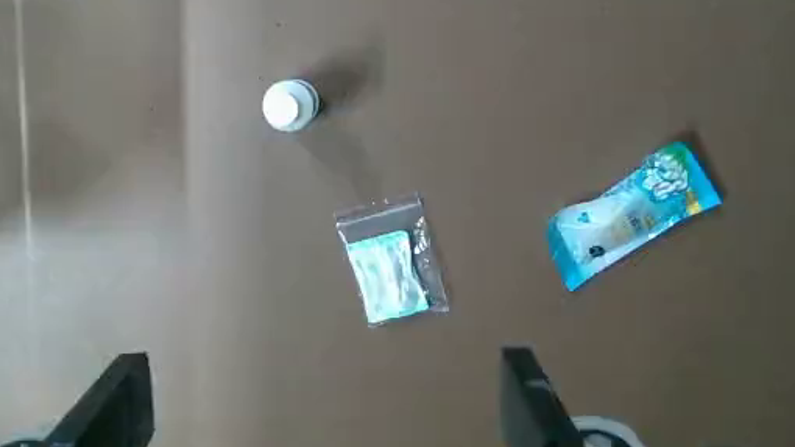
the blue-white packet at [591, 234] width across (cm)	6
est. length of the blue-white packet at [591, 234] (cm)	17
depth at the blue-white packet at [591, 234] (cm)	60
